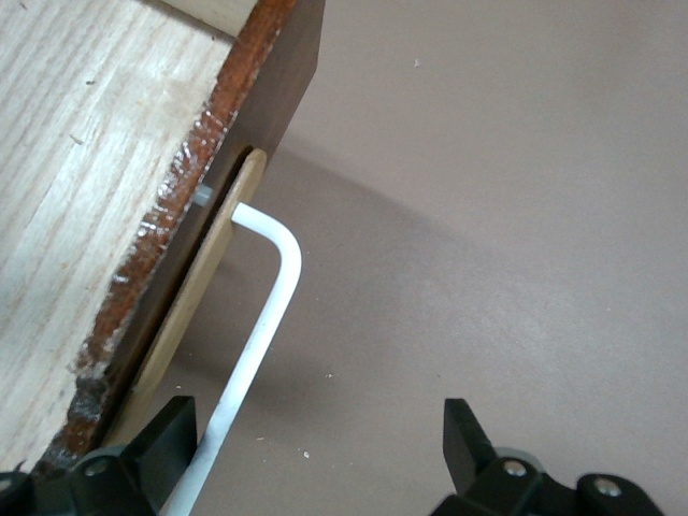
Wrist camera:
(1) does the handle at x=263, y=324 sit further than 29 centimeters away from the lens
Solution: No.
(2) Not the pixel distance, the real one: how far is the spot at x=211, y=483 from the spot at x=643, y=413? Report lengths in cm. Tell me briefly.
Solution: Straight line: 30.8 centimeters.
(3) Guess how far the spot at x=211, y=483 is from the lens. Report lengths in cm. Tell me briefly.
Solution: 27.3 centimeters from the camera.
